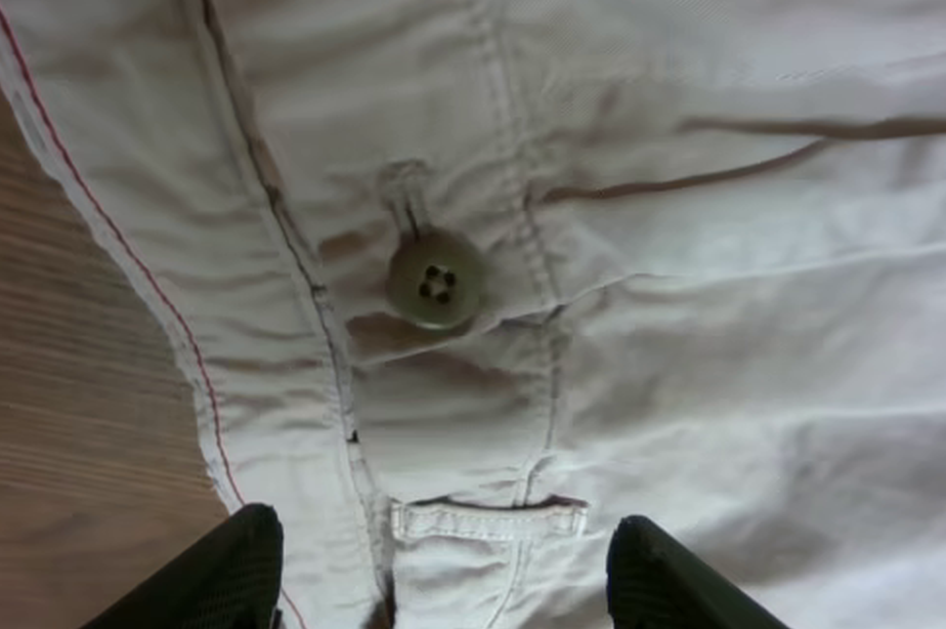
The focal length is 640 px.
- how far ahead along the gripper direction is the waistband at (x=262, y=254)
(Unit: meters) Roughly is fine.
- About 0.06 m.
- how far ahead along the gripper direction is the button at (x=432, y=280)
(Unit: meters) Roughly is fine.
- About 0.06 m.
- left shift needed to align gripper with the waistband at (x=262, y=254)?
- Yes
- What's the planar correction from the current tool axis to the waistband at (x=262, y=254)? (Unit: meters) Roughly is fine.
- Left by 0.04 m and up by 0.02 m.
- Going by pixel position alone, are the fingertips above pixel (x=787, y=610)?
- Yes.
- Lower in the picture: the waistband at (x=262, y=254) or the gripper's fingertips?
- The gripper's fingertips.
